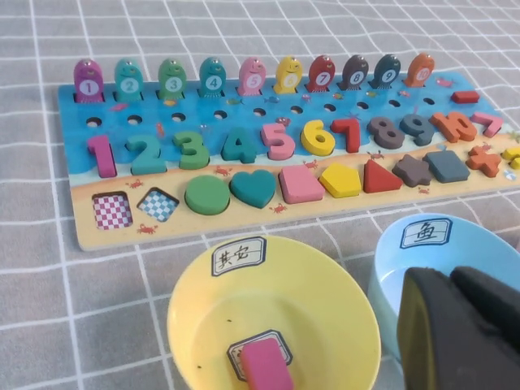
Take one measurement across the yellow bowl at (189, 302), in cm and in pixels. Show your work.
Real size ≈ 11.9 cm
Edge pixels: (167, 312), (373, 312)
Apparent size = 373 - 167 = 206 px
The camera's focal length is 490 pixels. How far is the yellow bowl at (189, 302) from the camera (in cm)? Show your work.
Distance = focal length * real size / apparent size = 490 * 11.9 / 206 = 28.3 cm
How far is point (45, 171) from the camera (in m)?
0.371
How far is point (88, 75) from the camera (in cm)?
40.7
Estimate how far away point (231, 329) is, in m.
0.313
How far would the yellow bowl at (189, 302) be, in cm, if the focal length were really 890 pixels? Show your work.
Distance = focal length * real size / apparent size = 890 * 11.9 / 206 = 51.4 cm
